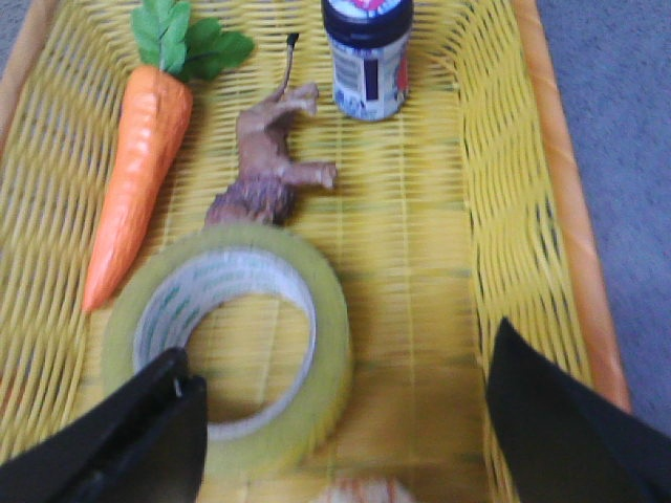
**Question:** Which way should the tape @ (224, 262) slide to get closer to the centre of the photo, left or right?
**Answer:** right

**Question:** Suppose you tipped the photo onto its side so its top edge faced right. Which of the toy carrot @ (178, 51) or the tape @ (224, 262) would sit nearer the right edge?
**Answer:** the toy carrot

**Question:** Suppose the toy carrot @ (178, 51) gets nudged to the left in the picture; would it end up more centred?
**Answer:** no

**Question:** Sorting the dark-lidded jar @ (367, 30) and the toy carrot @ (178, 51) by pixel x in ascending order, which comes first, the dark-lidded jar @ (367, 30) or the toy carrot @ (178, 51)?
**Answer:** the toy carrot

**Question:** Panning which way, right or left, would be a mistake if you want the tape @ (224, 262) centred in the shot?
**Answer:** right

